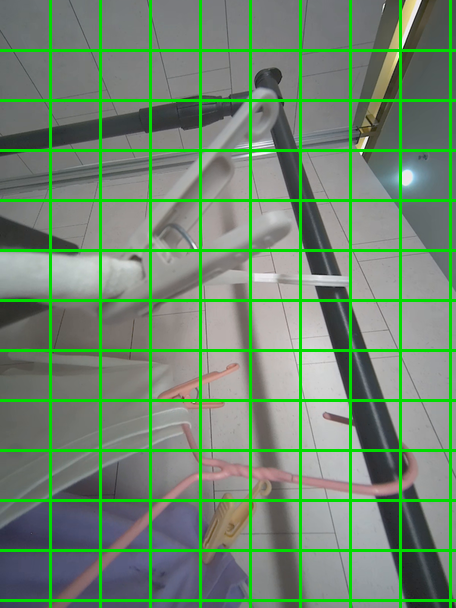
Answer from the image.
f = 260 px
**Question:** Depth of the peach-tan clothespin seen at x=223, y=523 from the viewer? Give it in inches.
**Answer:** The camera is separated from the peach-tan clothespin seen at x=223, y=523 by 9.5 in.

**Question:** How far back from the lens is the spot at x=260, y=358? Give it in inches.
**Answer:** In this image, the depth of the spot at x=260, y=358 is roughly 15.4 in.

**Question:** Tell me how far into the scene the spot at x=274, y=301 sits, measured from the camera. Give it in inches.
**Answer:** The camera is separated from the spot at x=274, y=301 by 16.8 in.

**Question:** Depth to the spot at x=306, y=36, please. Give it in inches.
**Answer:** From the lens, the spot at x=306, y=36 is about 16.7 in away.

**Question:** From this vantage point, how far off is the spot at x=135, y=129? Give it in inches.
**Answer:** The z-distance from the camera to the spot at x=135, y=129 is 10.9 in.

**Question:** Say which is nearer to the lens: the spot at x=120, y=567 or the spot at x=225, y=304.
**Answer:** Of the spot at x=120, y=567 and the spot at x=225, y=304, the camera is closer to the spot at x=120, y=567.

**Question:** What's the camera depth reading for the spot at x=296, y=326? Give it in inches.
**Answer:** The estimated depth of the spot at x=296, y=326 from the camera is 16.0 in.

